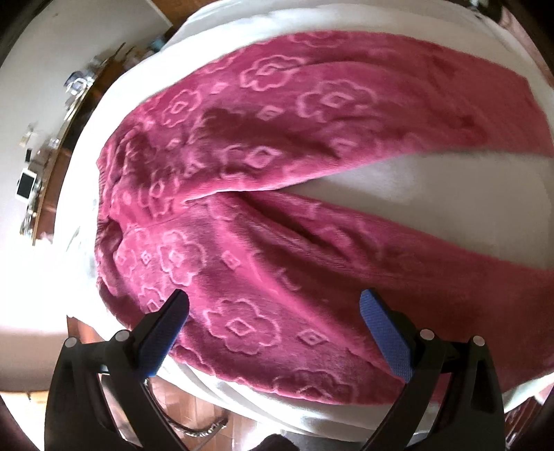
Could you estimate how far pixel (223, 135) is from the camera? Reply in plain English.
Pixel (223, 135) sits about 22.9 cm away.

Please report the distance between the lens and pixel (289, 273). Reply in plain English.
Its depth is about 19.9 cm.

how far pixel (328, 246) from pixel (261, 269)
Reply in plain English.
That's roughly 6.9 cm.

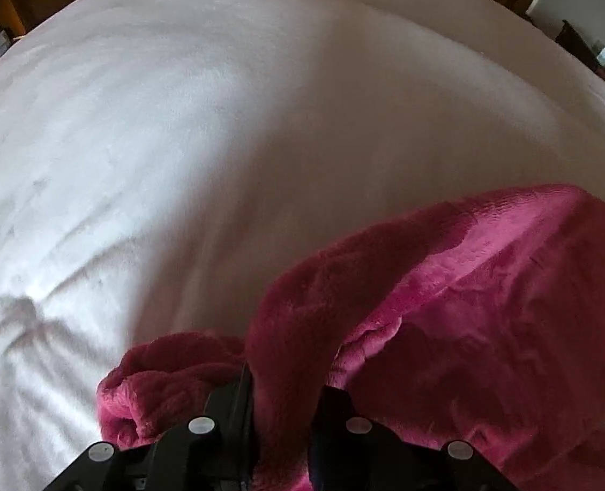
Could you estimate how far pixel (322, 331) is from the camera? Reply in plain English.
Pixel (322, 331) sits about 10.2 cm away.

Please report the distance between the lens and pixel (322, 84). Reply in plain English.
Its depth is about 24.8 cm.

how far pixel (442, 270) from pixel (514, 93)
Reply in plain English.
That's roughly 29.7 cm.

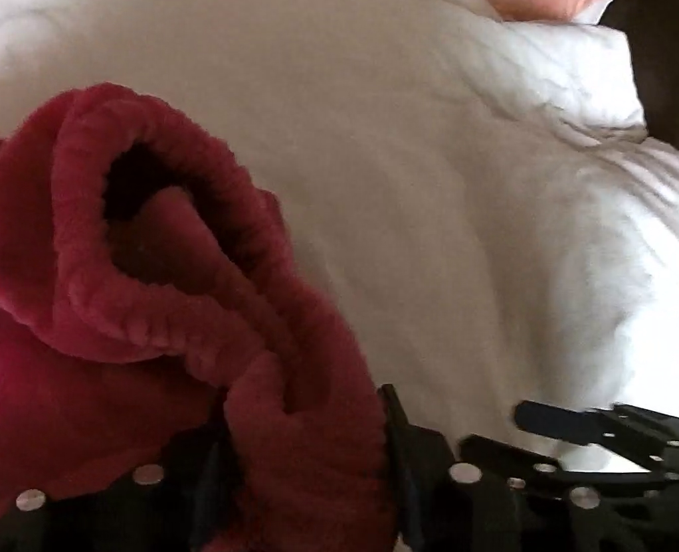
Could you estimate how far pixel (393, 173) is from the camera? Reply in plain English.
Pixel (393, 173) sits about 30.3 cm away.

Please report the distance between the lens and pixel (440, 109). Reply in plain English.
Its depth is about 36.6 cm.

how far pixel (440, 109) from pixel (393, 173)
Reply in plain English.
That's roughly 12.0 cm.

